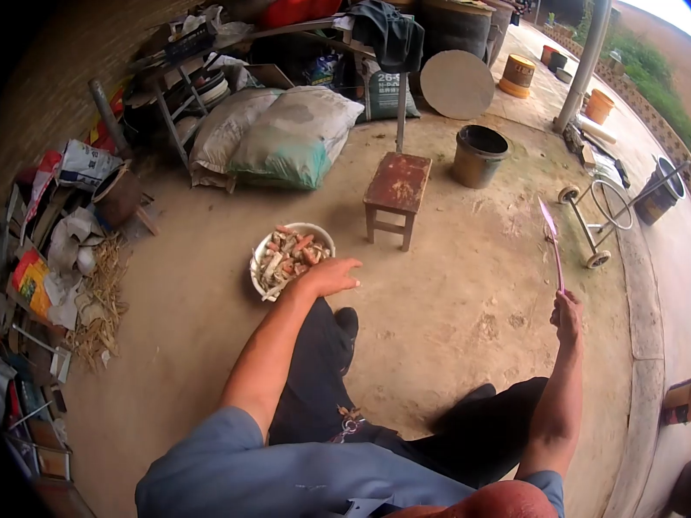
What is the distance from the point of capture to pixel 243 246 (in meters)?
1.243

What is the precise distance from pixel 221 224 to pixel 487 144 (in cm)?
143.6

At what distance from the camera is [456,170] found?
3.994 ft

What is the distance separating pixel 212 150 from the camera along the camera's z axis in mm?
1263

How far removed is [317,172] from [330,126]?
27.6cm

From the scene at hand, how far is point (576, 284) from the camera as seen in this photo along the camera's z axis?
35.74 inches

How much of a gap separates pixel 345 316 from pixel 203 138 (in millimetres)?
1292

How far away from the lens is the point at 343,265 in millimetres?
537

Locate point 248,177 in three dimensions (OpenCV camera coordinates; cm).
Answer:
(-54.2, -44.4, 134.7)

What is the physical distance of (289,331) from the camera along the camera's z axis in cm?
43.3

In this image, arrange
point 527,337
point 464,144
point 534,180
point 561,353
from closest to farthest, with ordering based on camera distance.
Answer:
point 561,353 < point 527,337 < point 464,144 < point 534,180

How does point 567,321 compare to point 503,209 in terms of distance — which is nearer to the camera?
point 567,321

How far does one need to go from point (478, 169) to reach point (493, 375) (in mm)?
915

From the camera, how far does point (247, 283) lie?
114.2 centimetres

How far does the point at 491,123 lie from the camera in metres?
1.494

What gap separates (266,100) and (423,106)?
1.047 meters

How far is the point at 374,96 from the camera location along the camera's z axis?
1405mm

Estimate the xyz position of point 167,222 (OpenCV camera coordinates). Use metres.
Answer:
(-1.137, -0.229, 1.398)

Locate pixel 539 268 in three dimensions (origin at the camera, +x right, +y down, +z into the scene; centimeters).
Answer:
(89.4, 4.2, 99.6)

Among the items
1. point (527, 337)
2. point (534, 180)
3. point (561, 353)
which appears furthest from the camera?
point (534, 180)

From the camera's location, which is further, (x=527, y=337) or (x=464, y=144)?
(x=464, y=144)

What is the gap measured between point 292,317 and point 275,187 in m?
1.093

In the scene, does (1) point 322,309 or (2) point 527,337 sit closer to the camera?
(1) point 322,309
